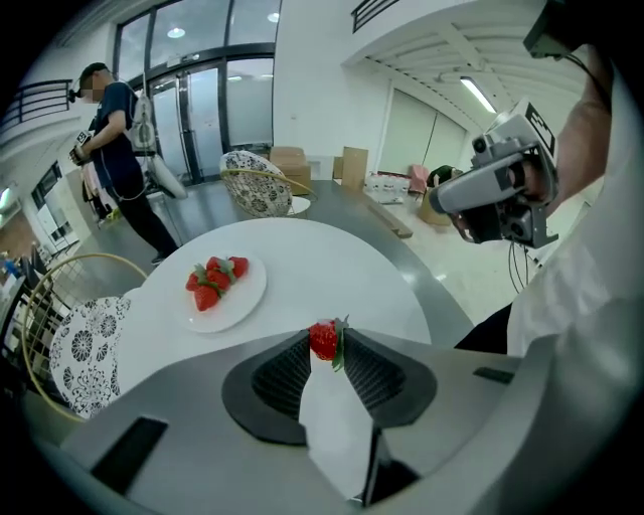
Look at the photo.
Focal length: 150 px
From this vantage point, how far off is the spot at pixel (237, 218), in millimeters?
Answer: 1780
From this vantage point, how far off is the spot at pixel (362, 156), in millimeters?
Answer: 3004
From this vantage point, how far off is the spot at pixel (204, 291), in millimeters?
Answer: 186
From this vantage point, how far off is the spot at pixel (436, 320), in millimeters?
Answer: 841
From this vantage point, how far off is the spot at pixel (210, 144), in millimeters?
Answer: 2246
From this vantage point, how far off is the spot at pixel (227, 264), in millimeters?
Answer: 221
